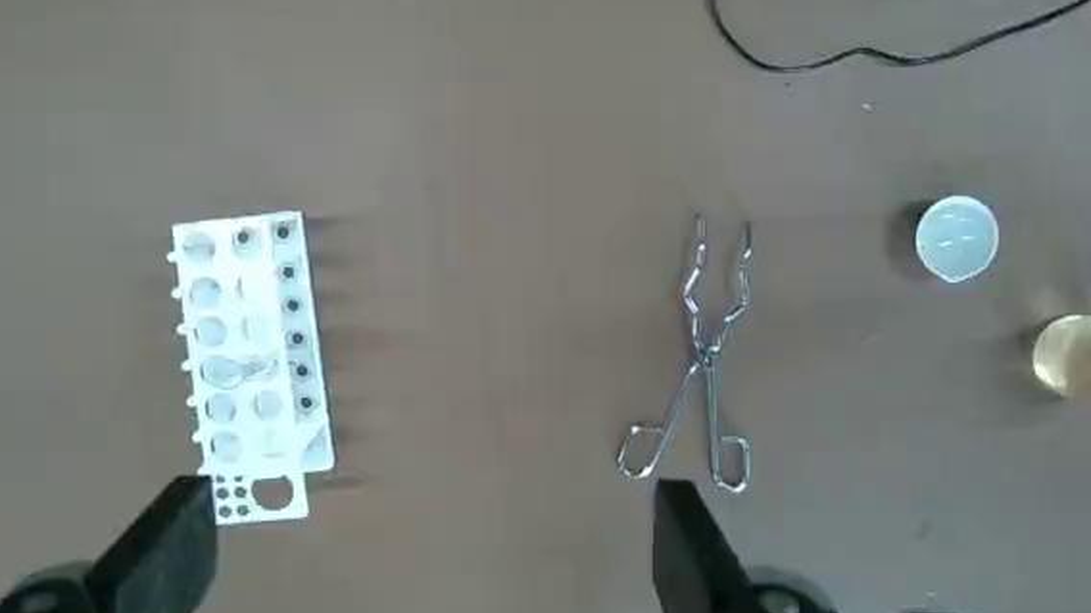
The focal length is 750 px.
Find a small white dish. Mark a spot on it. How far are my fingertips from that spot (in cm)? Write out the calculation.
Where the fingertips would meet: pixel (440, 489), depth ≈ 15.6 cm
Small white dish: pixel (957, 231), depth ≈ 58.9 cm
Ahead = object depth - fingertip depth = 58.9 - 15.6 = 43.3 cm
Right of the fingertips ≈ 38.9 cm
Down from the fingertips ≈ -6.3 cm
Total distance = √(ahead² + right² + down²) = √(43.3² + 38.9² + (-6.3)²) = 58.5 cm
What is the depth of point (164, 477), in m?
0.637
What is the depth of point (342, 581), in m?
0.644
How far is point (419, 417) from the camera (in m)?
0.630
